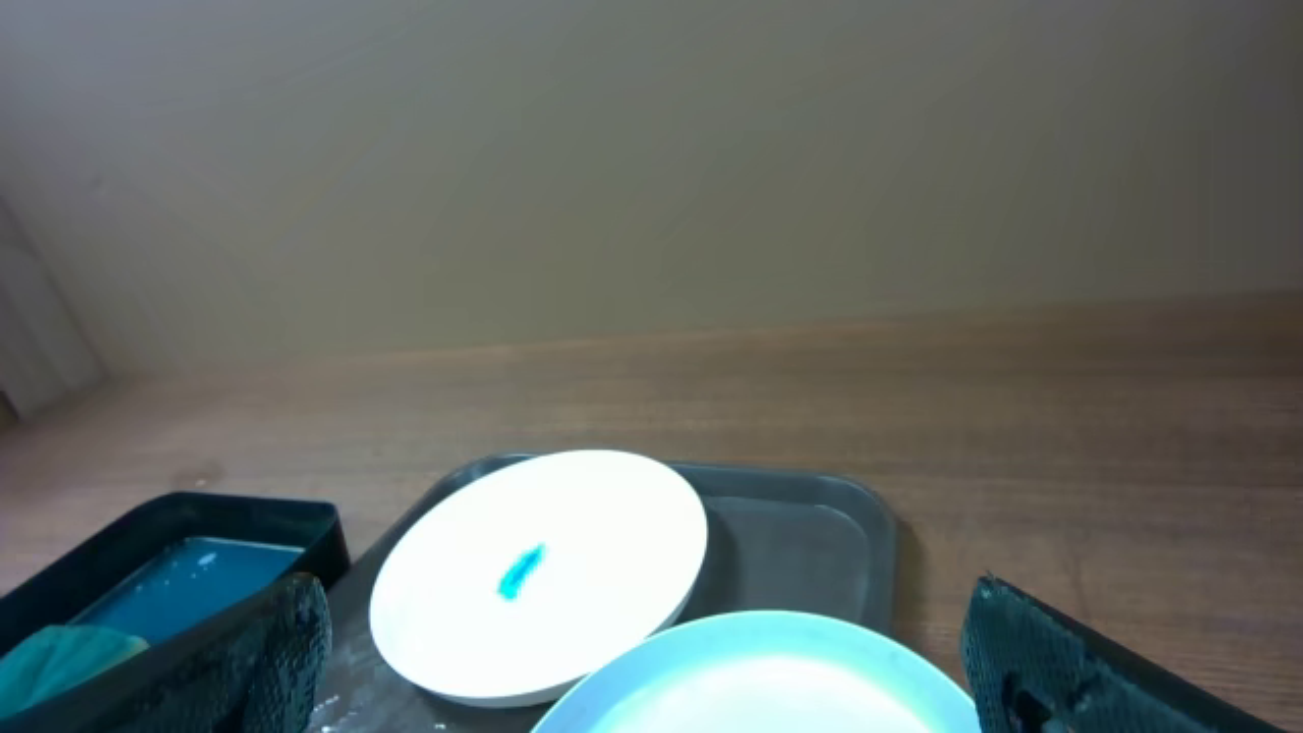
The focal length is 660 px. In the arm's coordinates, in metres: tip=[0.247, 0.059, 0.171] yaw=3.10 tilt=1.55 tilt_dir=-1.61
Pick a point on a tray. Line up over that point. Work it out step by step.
Tray: pixel (817, 534)
Where the gripper would land: below the picture
Gap right in the picture ≈ 0.060 m
Gap up in the picture ≈ 0.216 m
Picture right, in the arm's axes = (cos(yaw), sin(yaw)) = (cos(3.10), sin(3.10)) = (-0.999, 0.042)
Picture up, in the arm's axes = (-sin(yaw), cos(yaw)) = (-0.042, -0.999)
Move = gap right * picture right + gap up * picture up = 0.060 * (-0.999, 0.042) + 0.216 * (-0.042, -0.999) = (-0.069, -0.213) m
Target = tip + move = (0.247, 0.059) + (-0.069, -0.213) = (0.178, -0.154) m
Distance to move = sqrt((-0.069)^2 + (-0.213)^2) = 0.224 m
Already lined up (within 0.02 m)? 0.224 >= 0.02, so no
